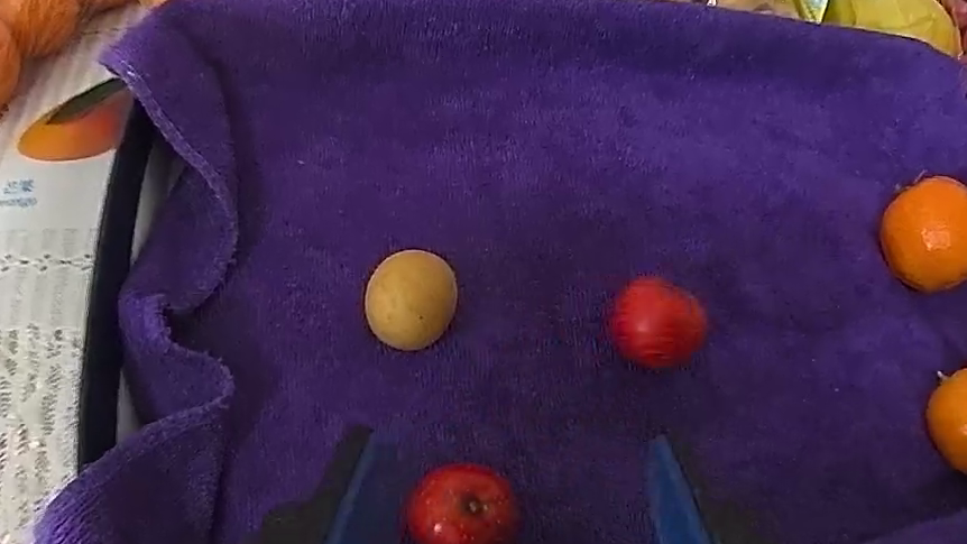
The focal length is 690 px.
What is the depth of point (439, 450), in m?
0.170
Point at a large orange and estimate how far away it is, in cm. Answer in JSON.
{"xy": [937, 234], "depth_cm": 20.8}
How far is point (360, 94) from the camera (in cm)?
22.5
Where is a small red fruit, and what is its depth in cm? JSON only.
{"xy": [463, 513], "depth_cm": 14.5}
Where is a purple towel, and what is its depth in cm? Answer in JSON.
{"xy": [587, 120], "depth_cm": 24.4}
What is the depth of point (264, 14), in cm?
20.4
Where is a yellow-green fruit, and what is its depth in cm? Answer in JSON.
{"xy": [410, 300], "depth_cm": 17.0}
